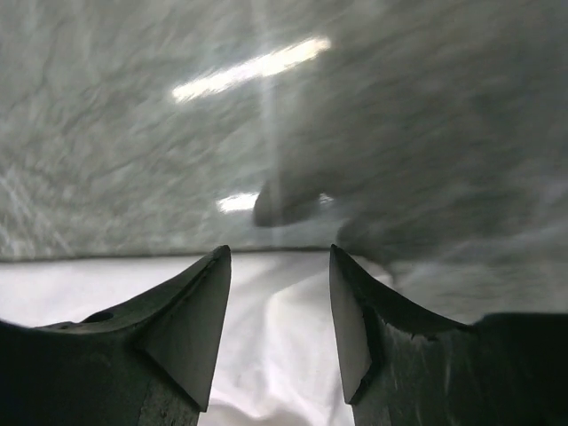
(1) Under 100 millimetres from the camera, point (18, 204)? Reply YES or NO.
Solution: NO
(2) Now find how far point (121, 215) is from point (18, 204).
Solution: 78 millimetres
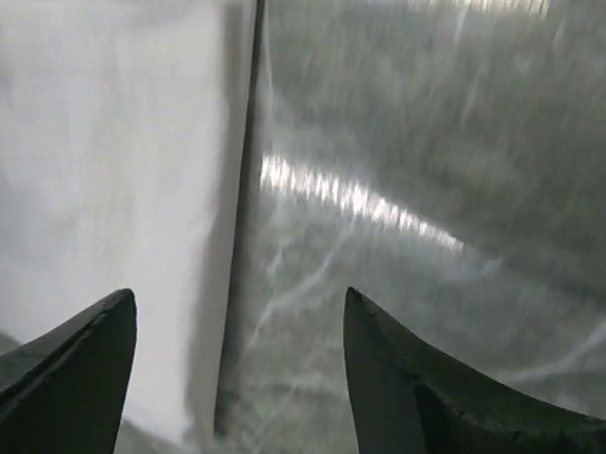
(3) Under 400 millimetres from the camera, point (553, 210)? Reply YES or NO.
Solution: YES
(4) Now find how far point (553, 210) is from point (293, 100).
Solution: 87 millimetres
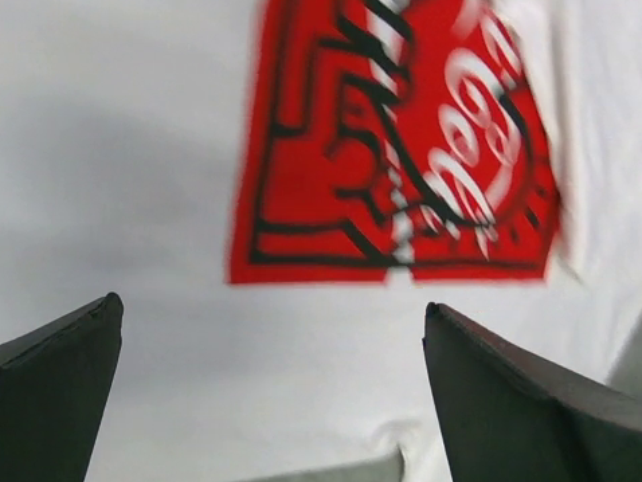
(5) Under 220 millimetres from the camera, point (554, 53)? Reply YES or NO.
Solution: NO
(6) Now find how far point (438, 61) is from point (579, 28).
Solution: 122 millimetres
